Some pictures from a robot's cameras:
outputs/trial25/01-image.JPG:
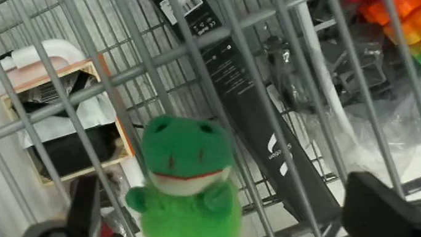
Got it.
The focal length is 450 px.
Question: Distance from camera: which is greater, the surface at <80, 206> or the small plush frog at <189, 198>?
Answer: the small plush frog at <189, 198>

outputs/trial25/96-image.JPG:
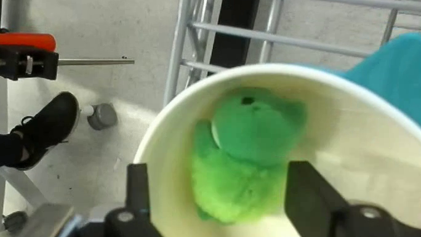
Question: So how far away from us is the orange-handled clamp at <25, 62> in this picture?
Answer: approx. 34.0 cm

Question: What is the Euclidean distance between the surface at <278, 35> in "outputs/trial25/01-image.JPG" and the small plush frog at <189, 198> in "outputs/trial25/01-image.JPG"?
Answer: approx. 64.4 cm

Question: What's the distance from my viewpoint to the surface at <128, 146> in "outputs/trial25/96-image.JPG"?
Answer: approx. 121.1 cm

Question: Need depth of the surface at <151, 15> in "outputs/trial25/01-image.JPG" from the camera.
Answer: approx. 79.0 cm

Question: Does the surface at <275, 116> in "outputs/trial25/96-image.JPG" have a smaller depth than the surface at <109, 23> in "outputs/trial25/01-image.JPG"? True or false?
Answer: true

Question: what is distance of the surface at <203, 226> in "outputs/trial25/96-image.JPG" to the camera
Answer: approx. 19.3 cm

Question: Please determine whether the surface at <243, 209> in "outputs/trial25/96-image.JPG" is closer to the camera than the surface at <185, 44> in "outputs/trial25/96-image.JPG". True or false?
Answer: true

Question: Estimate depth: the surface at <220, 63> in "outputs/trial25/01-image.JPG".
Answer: approx. 71.5 cm

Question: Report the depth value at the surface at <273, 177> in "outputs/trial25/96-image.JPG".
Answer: approx. 18.2 cm

